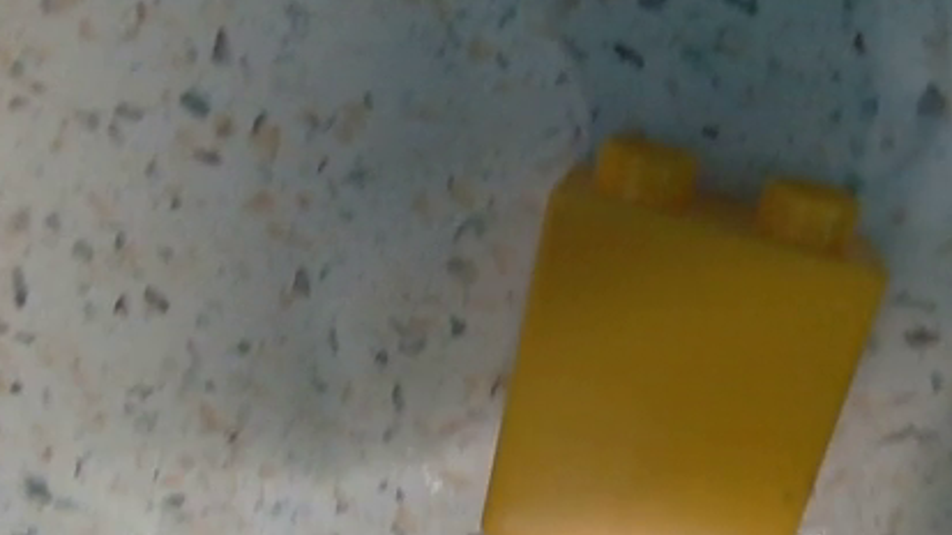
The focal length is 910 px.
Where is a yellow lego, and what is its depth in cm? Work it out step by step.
Position in the image: (694, 323)
Edge pixels: (523, 329), (840, 411)
Span in the image = √((840 - 523)² + (411 - 329)²) = 327 px
True span ≈ 3.1 cm
Distance = focal length × true span / span in the image = 910 × 3.1 / 327 = 8.6 cm
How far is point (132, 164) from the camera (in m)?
0.102
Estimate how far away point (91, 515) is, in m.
0.120
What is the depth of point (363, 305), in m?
0.104
